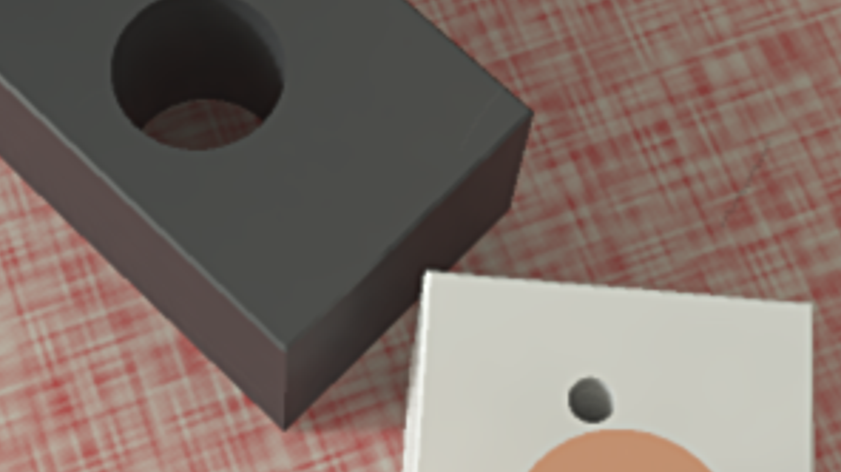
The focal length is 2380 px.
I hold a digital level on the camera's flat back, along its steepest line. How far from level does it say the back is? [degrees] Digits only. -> 21
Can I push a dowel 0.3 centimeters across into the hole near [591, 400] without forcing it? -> Yes.
